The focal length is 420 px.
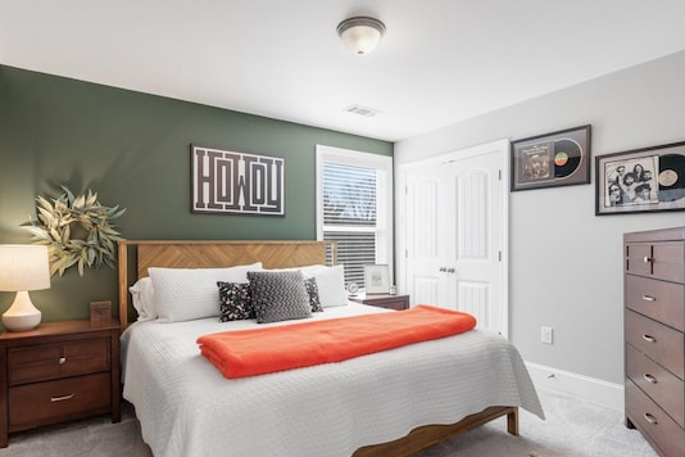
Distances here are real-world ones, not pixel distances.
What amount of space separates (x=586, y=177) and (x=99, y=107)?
3798mm

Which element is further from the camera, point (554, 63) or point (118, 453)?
point (554, 63)

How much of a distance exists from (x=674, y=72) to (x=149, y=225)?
3932 millimetres

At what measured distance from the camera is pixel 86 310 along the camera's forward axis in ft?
10.2

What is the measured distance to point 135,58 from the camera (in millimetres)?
2818

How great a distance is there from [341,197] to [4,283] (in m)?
3.06

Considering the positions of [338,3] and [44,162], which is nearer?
[338,3]

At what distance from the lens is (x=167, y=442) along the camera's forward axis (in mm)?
1493

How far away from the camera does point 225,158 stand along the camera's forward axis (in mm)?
3802

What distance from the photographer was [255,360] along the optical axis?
1737 mm

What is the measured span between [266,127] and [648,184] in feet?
10.3

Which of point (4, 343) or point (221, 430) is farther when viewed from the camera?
point (4, 343)

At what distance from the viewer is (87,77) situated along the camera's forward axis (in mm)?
3136

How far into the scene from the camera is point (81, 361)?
262 centimetres

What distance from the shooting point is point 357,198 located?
4.80 m

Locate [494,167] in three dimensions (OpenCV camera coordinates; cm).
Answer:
(141, -56, 392)

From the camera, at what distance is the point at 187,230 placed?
3597mm

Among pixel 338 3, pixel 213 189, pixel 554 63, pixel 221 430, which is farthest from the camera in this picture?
pixel 213 189

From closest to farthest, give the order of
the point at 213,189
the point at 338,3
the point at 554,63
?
the point at 338,3 < the point at 554,63 < the point at 213,189

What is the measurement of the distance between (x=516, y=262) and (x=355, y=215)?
181 cm

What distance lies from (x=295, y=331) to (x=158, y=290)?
1189 millimetres

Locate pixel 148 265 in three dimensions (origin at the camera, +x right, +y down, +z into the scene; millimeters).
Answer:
(-1553, 295, 3305)

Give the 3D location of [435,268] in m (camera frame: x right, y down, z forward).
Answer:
(0.99, 0.44, 4.46)
